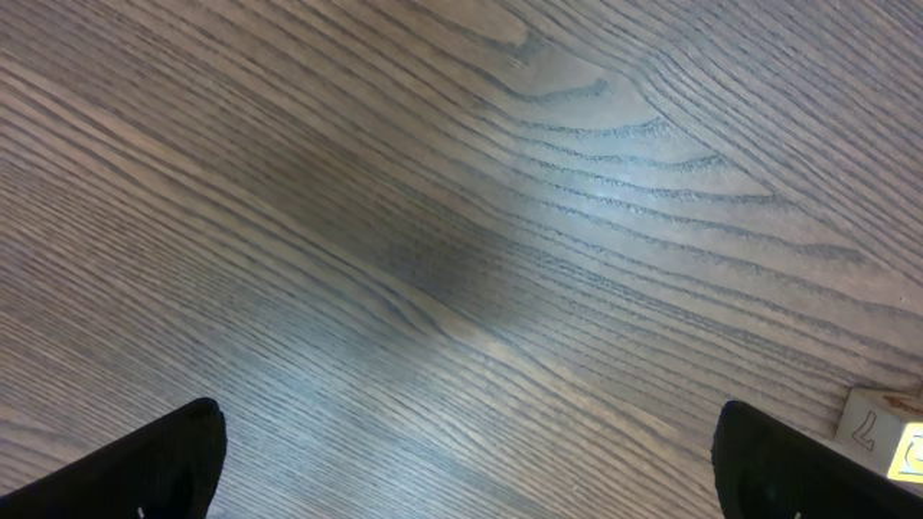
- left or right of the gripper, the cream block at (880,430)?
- Right
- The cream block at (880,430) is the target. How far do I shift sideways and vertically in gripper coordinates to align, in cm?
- Right: 19.2cm, down: 9.2cm
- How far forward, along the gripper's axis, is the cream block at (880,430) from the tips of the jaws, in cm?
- Approx. 8.7cm
